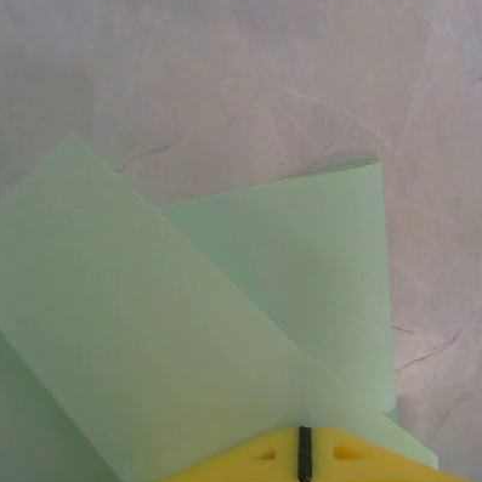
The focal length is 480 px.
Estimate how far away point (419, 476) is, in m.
0.069
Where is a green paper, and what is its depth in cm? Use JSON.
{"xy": [168, 368], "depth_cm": 7.4}
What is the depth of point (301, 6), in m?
0.075
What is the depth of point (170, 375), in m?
0.075
